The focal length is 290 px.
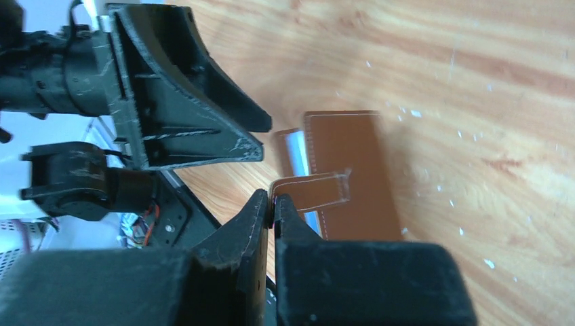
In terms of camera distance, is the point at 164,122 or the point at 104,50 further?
the point at 164,122

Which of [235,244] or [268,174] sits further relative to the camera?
[268,174]

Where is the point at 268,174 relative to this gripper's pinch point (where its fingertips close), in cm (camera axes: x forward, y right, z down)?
(17.9, -1.2, -0.3)

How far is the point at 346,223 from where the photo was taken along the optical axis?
0.189 m

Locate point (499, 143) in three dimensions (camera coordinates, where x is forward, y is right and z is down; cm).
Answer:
(21.1, 15.7, -1.3)

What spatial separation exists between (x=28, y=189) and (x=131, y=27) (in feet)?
0.871

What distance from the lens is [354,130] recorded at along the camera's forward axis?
0.219 meters

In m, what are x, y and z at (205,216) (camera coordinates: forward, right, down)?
(0.373, -0.102, 0.070)

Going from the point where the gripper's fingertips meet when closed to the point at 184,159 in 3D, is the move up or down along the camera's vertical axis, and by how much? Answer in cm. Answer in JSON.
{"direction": "up", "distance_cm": 1.9}

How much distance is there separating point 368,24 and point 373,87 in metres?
0.068

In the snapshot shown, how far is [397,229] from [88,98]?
24.0cm

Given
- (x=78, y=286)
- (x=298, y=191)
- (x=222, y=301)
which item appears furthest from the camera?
(x=298, y=191)

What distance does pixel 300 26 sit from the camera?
338mm

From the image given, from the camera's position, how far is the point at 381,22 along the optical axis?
0.281 meters

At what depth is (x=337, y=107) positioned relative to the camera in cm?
29.2

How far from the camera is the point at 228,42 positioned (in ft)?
1.343

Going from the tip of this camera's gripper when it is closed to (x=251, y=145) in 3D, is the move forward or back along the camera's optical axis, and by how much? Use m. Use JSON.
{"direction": "forward", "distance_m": 0.054}

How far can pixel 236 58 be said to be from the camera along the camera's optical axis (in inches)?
15.44

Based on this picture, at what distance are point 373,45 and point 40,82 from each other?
0.273 metres

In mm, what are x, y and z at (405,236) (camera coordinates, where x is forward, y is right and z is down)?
(235, 98, 61)

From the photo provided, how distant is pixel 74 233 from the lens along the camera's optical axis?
0.578m

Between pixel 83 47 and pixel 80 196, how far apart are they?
0.201m

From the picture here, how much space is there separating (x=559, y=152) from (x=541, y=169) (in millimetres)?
15

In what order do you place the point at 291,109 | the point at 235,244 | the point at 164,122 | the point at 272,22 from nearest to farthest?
the point at 235,244 → the point at 164,122 → the point at 291,109 → the point at 272,22

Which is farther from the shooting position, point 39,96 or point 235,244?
point 39,96

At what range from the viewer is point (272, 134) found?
1.095 feet

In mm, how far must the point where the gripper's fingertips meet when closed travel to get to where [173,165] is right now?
90
